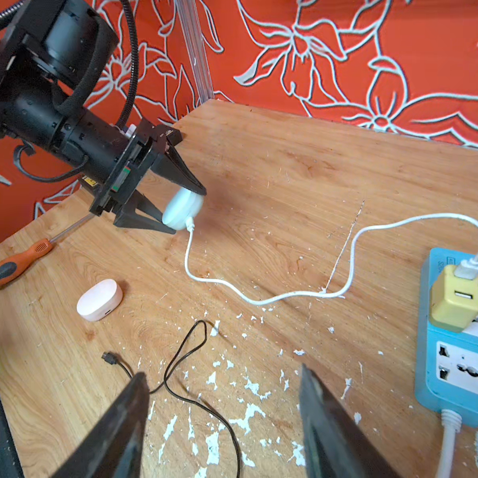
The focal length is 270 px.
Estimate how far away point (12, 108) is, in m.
0.23
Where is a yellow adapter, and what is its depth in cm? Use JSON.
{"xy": [455, 303], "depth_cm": 22.8}
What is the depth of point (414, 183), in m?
0.43
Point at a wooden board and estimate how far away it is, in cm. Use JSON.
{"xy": [306, 165], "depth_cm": 51.6}
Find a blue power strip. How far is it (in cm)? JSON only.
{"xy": [459, 384], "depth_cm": 22.9}
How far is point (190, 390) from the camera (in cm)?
29.5
